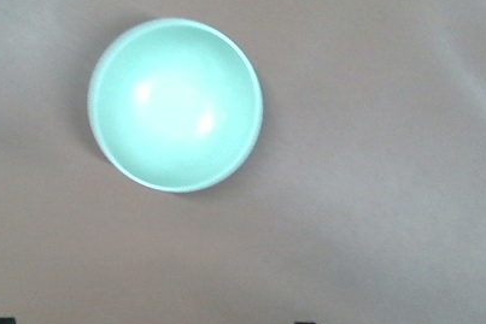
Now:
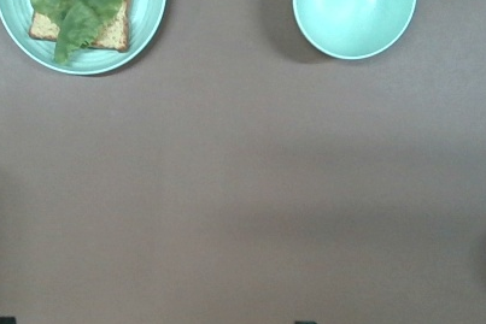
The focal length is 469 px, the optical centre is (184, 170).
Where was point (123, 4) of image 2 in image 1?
out of view
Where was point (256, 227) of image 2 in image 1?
out of view
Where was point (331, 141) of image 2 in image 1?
[100, 269]
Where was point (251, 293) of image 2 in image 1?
out of view
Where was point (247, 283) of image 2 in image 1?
out of view
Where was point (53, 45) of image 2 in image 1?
out of view
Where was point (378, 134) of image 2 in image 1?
[162, 284]
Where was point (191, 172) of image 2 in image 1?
out of view
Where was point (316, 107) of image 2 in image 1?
[97, 220]
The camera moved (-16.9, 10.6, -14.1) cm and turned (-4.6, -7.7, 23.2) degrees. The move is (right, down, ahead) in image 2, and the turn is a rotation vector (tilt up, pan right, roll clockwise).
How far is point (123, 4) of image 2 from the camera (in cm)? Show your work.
Match in image 1: out of view, so can't triangulate
Depth: about 53.9 cm
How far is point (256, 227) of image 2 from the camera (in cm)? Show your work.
Match in image 1: out of view, so can't triangulate
Depth: about 60.7 cm
